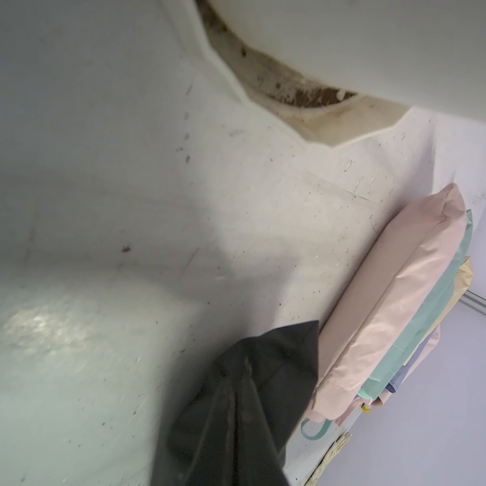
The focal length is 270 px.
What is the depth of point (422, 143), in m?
0.183
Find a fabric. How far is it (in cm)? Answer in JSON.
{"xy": [406, 262], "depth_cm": 17.6}
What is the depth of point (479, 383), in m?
0.705
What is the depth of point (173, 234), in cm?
9.0
